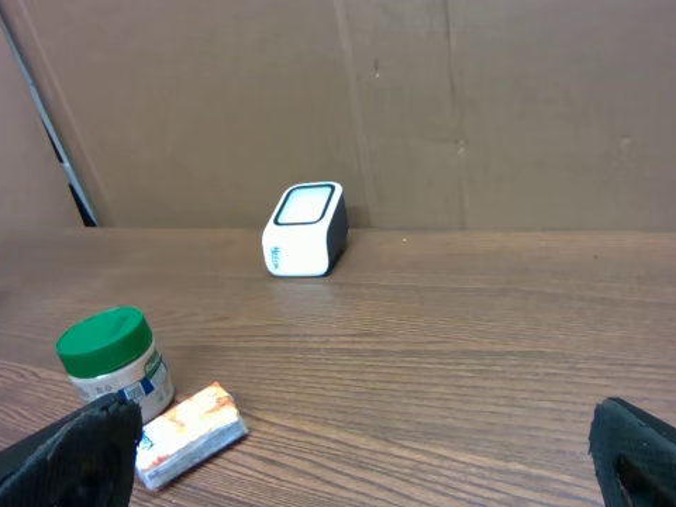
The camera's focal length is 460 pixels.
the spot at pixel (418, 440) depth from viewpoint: 32.2 centimetres
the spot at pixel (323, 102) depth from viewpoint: 65.8 centimetres
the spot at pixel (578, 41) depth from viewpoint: 47.7 centimetres
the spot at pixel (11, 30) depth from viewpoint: 93.0 centimetres
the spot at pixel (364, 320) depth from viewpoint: 47.9 centimetres
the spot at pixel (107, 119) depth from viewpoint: 91.5 centimetres
